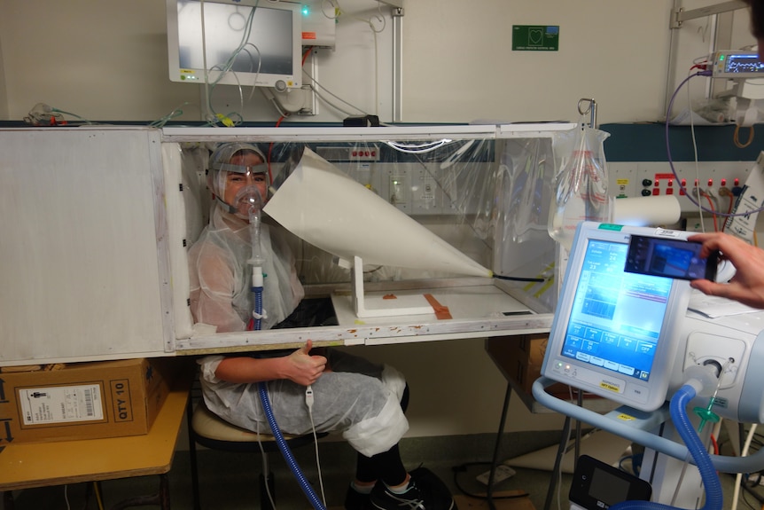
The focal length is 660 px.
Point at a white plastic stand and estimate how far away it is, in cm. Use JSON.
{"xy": [382, 301], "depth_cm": 194.5}
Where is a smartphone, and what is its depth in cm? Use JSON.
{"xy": [669, 258], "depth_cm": 122.2}
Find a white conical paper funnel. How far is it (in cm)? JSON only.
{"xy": [359, 223], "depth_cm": 175.2}
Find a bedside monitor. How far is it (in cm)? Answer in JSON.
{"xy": [616, 321], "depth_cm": 135.0}
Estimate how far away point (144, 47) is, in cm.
207.4
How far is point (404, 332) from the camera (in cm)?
168.0
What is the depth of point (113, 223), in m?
1.53
